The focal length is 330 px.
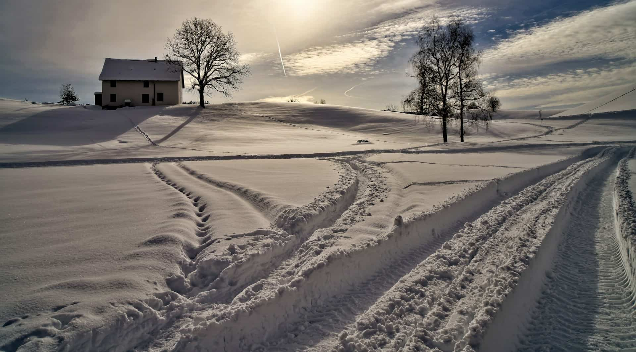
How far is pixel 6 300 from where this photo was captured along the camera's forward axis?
286 cm

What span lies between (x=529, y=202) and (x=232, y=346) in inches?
244

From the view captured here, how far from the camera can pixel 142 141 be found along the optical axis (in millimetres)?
19312

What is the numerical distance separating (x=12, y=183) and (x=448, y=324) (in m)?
9.46

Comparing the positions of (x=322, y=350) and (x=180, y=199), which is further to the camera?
(x=180, y=199)

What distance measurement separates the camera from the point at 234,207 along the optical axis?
5812mm

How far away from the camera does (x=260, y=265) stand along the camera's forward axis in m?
3.79

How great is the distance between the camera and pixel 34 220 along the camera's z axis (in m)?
4.90

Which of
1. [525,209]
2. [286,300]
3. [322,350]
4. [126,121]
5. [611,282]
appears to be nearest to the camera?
[322,350]

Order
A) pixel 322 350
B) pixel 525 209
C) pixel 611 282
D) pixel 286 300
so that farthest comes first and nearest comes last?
1. pixel 525 209
2. pixel 611 282
3. pixel 286 300
4. pixel 322 350

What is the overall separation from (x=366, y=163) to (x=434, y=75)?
534 inches

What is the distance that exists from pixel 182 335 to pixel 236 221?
2506 millimetres

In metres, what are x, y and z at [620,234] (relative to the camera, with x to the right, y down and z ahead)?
(4.39, 0.85, 4.71)

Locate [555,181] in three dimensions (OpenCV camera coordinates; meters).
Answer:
(6.07, 0.14, 8.33)

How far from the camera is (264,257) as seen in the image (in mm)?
3893

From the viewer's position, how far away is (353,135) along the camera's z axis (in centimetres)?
2831

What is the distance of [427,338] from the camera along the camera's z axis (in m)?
2.68

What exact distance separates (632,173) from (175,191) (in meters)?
12.3

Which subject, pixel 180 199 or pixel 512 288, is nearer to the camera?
pixel 512 288

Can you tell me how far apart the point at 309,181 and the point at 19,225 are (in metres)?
5.36

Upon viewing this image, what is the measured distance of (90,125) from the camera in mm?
23953

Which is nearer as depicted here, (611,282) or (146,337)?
(146,337)

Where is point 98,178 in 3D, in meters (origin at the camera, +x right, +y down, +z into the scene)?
(-5.59, 0.06, 8.28)
